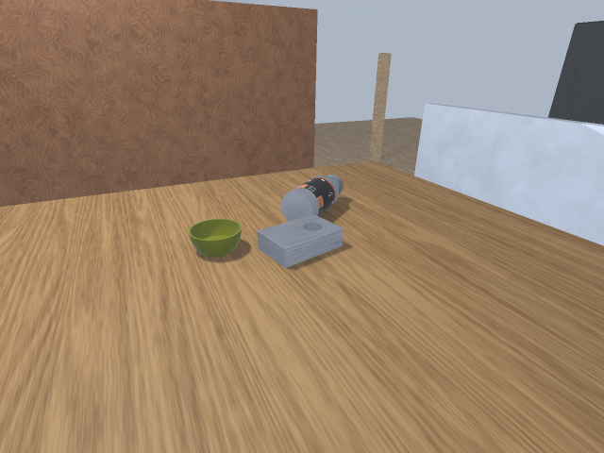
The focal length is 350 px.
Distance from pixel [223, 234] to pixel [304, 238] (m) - 0.097 m
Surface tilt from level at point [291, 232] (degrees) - 0°
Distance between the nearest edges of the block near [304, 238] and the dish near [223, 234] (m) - 0.016 m
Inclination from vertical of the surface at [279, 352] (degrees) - 90°
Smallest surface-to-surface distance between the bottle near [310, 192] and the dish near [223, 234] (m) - 0.067 m
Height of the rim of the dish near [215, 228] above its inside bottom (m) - 0.017 m
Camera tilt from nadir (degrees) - 65°
